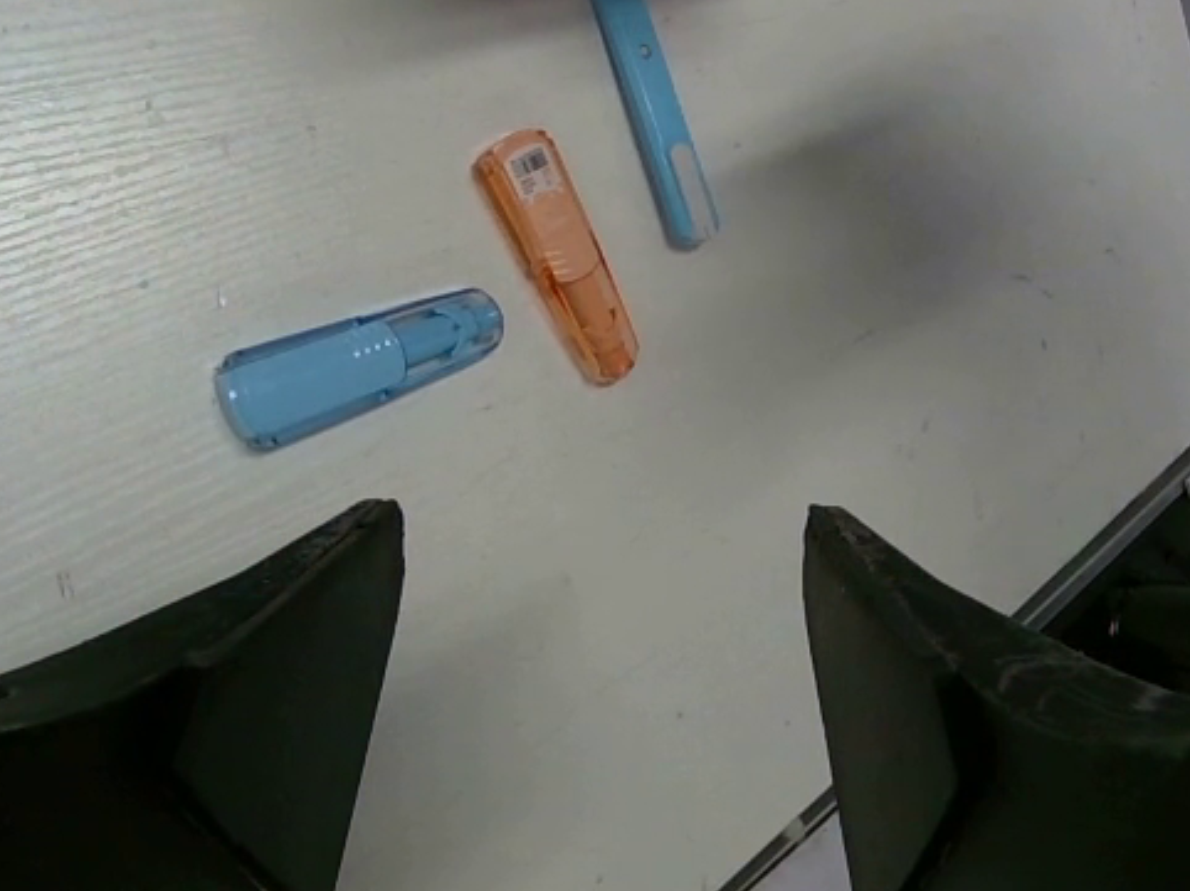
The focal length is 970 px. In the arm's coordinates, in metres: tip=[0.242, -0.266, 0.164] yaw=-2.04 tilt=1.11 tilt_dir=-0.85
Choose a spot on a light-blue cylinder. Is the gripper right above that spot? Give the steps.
Light-blue cylinder: at (356, 366)
Spot straight below the gripper: (293, 517)
Error right in the picture ≈ 0.012 m
Error up in the picture ≈ 0.043 m
Picture right, in the arm's axes = (cos(yaw), sin(yaw)) = (cos(-2.04), sin(-2.04)) = (-0.452, -0.892)
Picture up, in the arm's axes = (-sin(yaw), cos(yaw)) = (0.892, -0.452)
Move = error right × picture right + error up × picture up = 0.012 × (-0.452, -0.892) + 0.043 × (0.892, -0.452) = (0.033, -0.030) m
New position = tip + move = (0.242, -0.266) + (0.033, -0.030) = (0.275, -0.296) m
Distance to move = √(0.033² + (-0.030)²) = 0.045 m
Lined up (within 0.02 m)? 0.045 ≥ 0.02, so no
